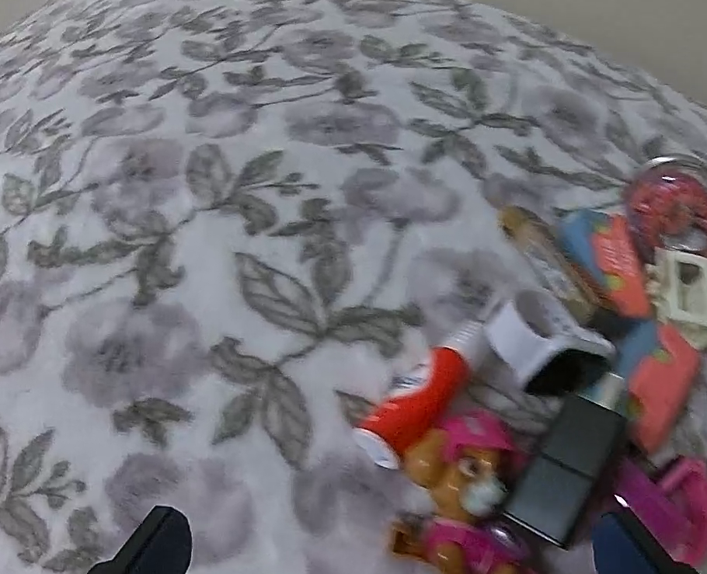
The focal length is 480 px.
In this picture, how far from the camera is pixel 633,427? Tell me briefly.
The z-distance from the camera to pixel 633,427 is 17.8 centimeters.
which one is more distant pixel 33,416 or pixel 350,138
Tell me briefly.
Of pixel 33,416 and pixel 350,138, the one sitting further away is pixel 350,138.
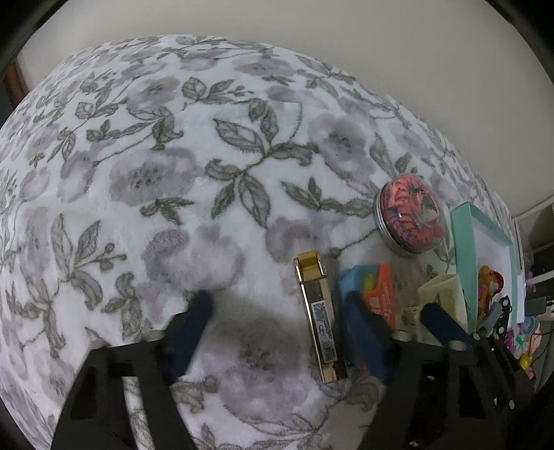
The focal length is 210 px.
In this picture, how far from the camera is pixel 325,180? Tell me briefly.
The z-distance from the camera to pixel 325,180 is 16.5 centimeters.
which one is more distant pixel 180,67 or pixel 290,322
Tell me briefly.
Of pixel 180,67 and pixel 290,322, the one sitting further away is pixel 180,67.
